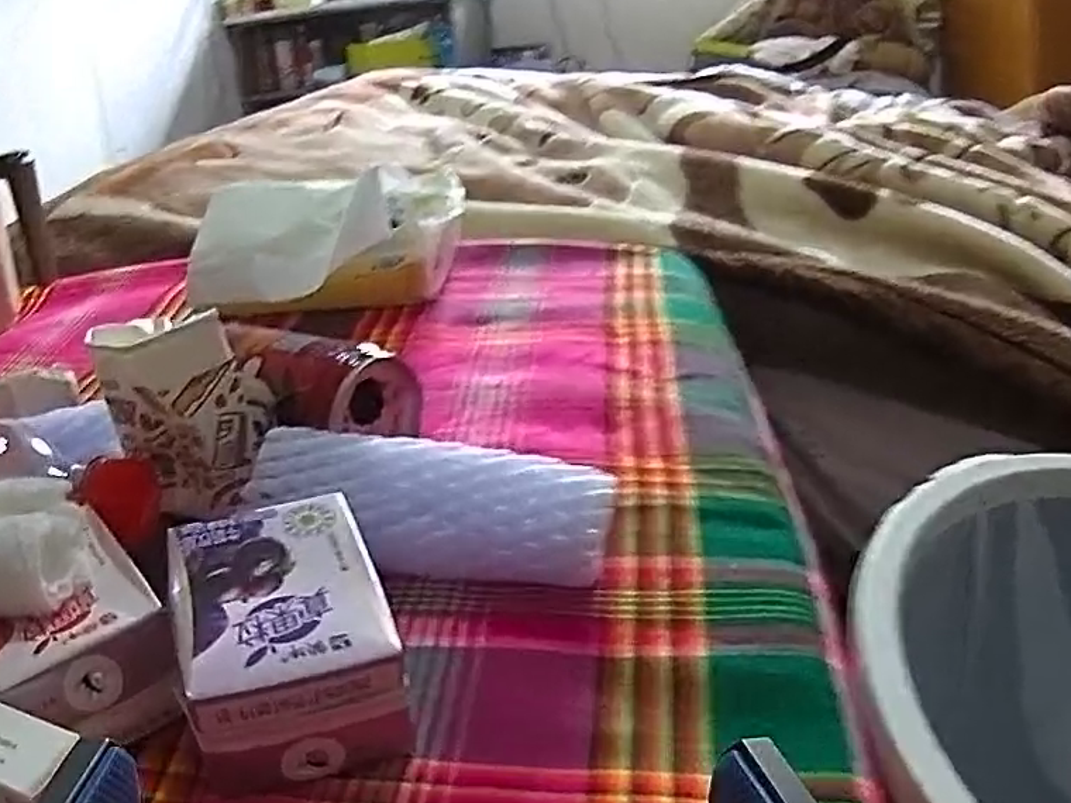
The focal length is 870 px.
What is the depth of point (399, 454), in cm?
26.1
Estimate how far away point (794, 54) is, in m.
1.935
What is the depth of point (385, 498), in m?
0.257
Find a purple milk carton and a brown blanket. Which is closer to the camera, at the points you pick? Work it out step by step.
Purple milk carton: pixel (291, 658), depth ~ 19.0 cm
Brown blanket: pixel (909, 231), depth ~ 61.3 cm
Compare the depths: 19.0 < 61.3
Closer: purple milk carton
